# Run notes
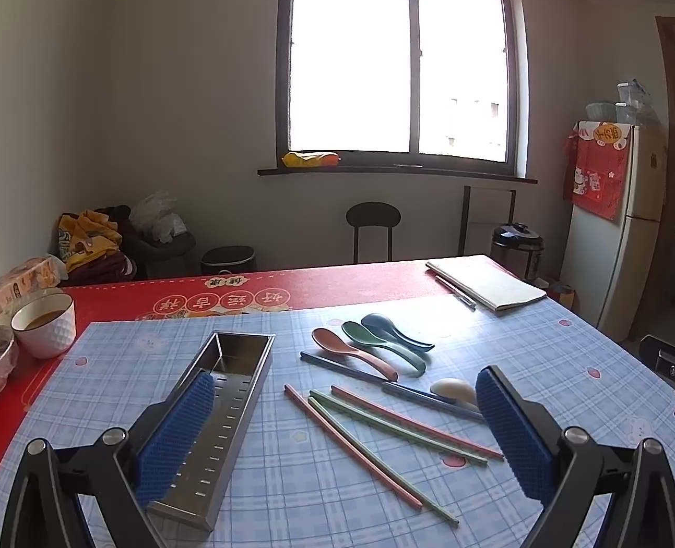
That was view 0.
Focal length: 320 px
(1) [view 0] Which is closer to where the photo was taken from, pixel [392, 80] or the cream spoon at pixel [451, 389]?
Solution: the cream spoon at pixel [451, 389]
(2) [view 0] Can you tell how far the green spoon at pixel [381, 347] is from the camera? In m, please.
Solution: 0.455 m
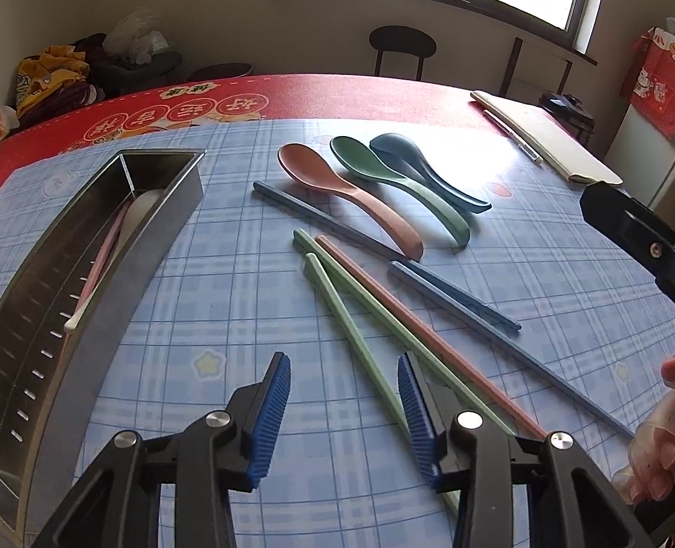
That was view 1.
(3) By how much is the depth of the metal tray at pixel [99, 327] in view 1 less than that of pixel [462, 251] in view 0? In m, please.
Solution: 1.546 m
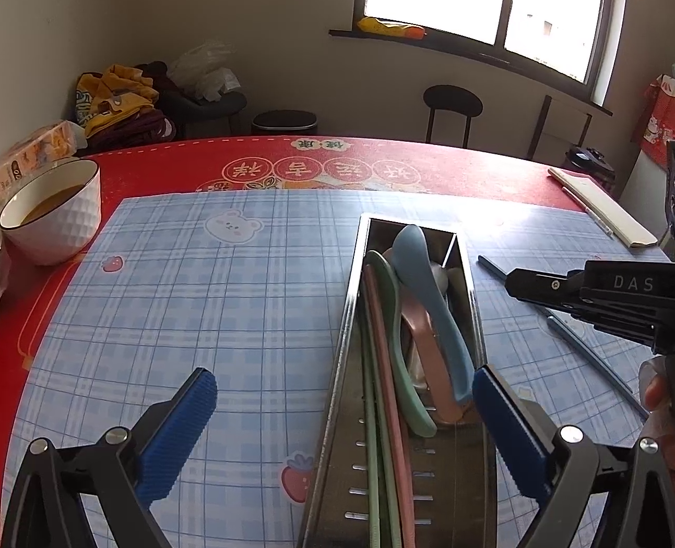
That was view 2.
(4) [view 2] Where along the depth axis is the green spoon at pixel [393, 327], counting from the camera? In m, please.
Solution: 0.215 m
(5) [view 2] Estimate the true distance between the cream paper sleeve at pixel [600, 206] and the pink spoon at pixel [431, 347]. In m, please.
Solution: 0.554 m
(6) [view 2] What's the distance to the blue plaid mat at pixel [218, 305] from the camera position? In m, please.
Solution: 0.251 m
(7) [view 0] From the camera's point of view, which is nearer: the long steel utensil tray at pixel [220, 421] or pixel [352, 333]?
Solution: the long steel utensil tray at pixel [220, 421]
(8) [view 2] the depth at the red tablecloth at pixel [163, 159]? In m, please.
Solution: 0.452 m
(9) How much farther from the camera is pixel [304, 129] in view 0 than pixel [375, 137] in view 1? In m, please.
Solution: 1.119 m
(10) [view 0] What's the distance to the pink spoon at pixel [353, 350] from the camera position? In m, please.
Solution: 0.448 m
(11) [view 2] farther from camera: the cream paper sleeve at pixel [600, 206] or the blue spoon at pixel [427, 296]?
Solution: the cream paper sleeve
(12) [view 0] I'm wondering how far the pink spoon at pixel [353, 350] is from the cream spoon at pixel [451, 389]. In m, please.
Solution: 0.151 m
